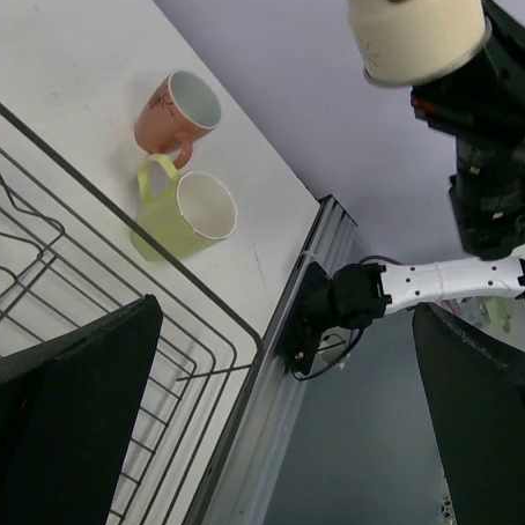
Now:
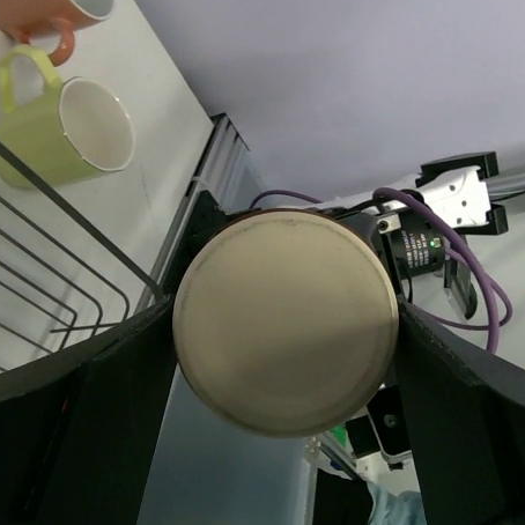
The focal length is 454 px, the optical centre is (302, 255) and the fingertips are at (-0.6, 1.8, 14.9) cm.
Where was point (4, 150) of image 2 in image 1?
[144, 234]
